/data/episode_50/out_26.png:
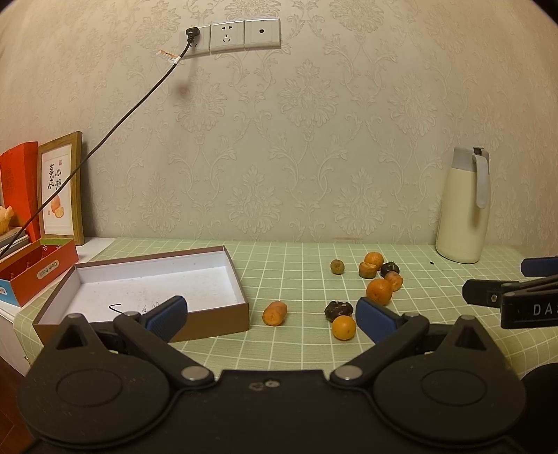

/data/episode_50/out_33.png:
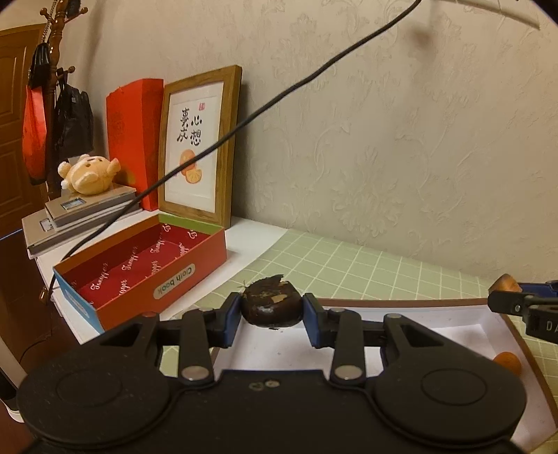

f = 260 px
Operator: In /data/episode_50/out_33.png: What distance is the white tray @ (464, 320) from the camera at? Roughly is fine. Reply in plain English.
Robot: Its depth is about 255 mm.
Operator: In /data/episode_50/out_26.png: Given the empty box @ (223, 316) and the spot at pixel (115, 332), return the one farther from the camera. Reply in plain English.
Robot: That's the empty box @ (223, 316).
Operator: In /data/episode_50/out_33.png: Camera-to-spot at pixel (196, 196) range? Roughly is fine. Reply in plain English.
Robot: Close to 571 mm.
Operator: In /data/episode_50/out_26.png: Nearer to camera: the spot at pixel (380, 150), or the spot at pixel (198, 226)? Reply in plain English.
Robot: The spot at pixel (380, 150) is in front.
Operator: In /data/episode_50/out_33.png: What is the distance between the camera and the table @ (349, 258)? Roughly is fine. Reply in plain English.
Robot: Depth: 417 mm.
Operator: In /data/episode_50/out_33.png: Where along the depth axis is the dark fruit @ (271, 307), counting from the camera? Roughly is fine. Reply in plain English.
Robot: 137 mm or so.
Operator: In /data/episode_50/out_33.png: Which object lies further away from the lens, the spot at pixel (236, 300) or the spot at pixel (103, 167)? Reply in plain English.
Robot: The spot at pixel (103, 167) is the more distant one.
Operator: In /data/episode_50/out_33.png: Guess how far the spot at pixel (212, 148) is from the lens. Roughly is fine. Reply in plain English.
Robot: 285 mm or so.
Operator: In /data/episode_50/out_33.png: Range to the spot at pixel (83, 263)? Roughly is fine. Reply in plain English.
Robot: The spot at pixel (83, 263) sits about 342 mm away.
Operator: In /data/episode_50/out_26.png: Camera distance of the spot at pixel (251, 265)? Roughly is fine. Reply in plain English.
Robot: About 533 mm from the camera.
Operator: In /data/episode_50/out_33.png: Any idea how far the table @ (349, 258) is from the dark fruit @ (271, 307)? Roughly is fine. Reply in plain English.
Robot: Somewhere around 306 mm.
